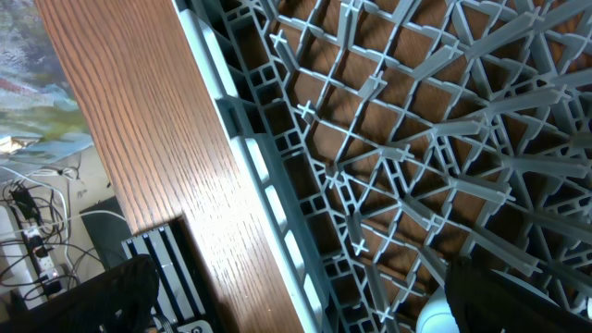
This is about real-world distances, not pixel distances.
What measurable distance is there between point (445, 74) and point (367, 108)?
0.077 metres

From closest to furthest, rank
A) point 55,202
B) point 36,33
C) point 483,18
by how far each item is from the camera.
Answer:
1. point 483,18
2. point 36,33
3. point 55,202

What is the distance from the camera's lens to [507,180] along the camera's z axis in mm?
278

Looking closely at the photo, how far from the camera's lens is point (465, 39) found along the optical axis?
271 mm

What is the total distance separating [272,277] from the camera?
1.081 ft

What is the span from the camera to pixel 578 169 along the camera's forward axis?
24.7 cm

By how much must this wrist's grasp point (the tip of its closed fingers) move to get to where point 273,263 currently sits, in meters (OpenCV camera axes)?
(-0.026, 0.071, 0.232)

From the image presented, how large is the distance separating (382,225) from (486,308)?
227 mm

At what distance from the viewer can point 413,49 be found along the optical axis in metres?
0.282

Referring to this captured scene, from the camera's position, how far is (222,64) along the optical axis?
241mm

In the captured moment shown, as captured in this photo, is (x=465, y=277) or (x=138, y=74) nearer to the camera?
(x=465, y=277)

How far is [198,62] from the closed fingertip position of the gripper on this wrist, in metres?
0.177

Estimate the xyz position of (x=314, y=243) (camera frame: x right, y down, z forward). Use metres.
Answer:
(0.016, 0.077, 0.303)

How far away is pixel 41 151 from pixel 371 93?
49.89 inches

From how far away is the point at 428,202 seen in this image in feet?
0.960

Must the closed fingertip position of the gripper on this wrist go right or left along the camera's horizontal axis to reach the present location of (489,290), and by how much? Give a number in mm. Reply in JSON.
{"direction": "right", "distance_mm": 48}

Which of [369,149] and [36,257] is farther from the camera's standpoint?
[36,257]

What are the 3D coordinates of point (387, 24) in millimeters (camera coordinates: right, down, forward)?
(83, -135, 281)

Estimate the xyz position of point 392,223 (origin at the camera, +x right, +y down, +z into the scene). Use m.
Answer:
(0.093, 0.055, 0.295)

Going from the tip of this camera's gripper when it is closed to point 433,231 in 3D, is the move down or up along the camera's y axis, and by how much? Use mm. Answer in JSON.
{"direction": "down", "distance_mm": 29}

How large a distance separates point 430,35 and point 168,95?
10.62 inches

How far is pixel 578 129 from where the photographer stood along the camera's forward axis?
27.1 centimetres

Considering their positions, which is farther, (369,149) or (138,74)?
(138,74)

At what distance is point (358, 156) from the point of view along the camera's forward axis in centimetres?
29.3

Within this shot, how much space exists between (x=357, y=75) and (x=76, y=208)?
1474mm

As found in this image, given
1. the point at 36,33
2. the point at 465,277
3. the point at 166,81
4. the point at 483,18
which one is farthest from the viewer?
the point at 36,33

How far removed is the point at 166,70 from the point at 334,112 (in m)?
0.185
